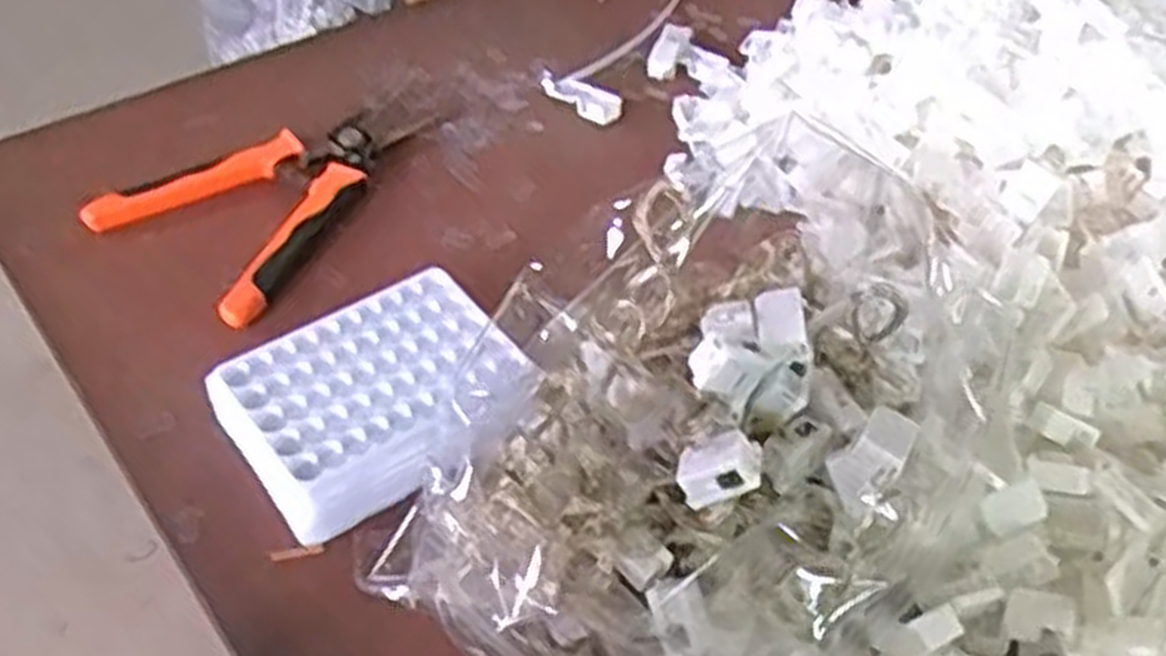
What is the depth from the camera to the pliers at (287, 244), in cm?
64.1
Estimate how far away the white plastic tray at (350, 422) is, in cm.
51.3
